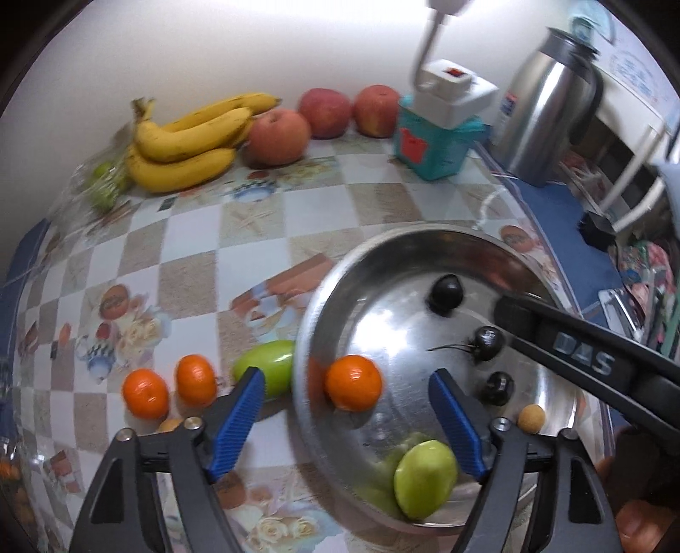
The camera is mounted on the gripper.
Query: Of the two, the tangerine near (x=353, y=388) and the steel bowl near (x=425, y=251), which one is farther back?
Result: The steel bowl is the more distant one.
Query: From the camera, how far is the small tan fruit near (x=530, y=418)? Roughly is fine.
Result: Maybe 15 centimetres.
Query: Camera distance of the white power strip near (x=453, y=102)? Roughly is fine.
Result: Depth: 16 centimetres.
